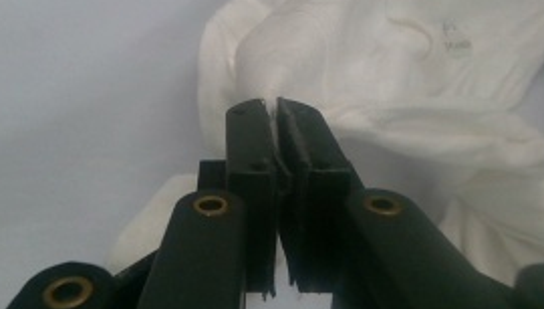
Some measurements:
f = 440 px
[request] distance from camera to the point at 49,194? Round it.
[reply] approximately 7 in
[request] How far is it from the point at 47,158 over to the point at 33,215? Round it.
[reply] approximately 1 in
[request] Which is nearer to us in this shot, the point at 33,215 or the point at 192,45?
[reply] the point at 33,215
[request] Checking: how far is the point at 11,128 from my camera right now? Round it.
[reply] approximately 7 in
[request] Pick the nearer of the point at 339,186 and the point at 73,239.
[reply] the point at 339,186
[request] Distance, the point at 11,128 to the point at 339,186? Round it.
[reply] approximately 6 in
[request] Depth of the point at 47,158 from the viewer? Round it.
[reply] approximately 7 in
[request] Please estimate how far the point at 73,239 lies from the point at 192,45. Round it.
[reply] approximately 5 in
